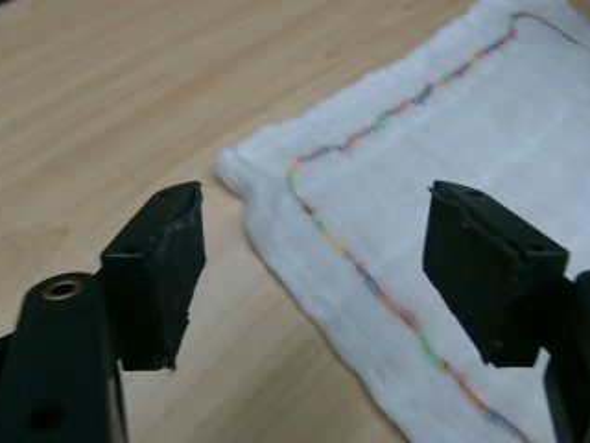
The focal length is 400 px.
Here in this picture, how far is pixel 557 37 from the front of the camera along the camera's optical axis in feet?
0.867

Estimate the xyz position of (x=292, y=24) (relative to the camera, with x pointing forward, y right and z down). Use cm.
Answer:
(25.9, -0.2, -12.8)

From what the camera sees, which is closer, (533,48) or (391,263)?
(391,263)

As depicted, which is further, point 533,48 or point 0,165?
point 533,48

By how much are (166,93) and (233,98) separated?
37 mm

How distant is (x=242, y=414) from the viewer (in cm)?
14.4

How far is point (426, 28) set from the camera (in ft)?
0.864

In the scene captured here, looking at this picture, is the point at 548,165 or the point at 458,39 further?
the point at 458,39

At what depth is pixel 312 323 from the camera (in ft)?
0.528

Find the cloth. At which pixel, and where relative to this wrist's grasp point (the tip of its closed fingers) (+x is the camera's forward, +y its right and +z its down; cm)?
(496, 185), offset (8.9, 9.2, -2.0)

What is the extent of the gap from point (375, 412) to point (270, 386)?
0.039 meters

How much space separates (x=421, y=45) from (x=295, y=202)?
5.71 inches

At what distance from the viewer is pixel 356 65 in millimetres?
242

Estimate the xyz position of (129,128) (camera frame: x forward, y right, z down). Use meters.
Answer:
(0.209, -0.087, -0.049)

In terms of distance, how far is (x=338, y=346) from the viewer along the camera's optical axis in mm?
157

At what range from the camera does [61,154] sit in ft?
0.652

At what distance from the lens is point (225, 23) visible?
25.8 cm
